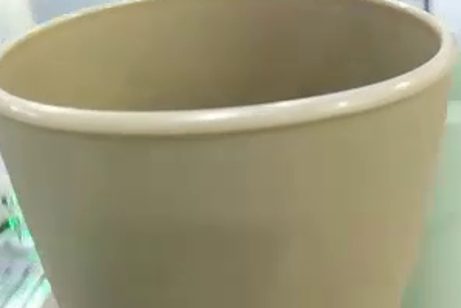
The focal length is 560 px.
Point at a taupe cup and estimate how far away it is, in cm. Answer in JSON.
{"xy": [218, 152], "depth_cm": 6.3}
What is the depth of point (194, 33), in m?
0.125
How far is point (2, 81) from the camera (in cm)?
8.9
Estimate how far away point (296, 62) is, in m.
0.124
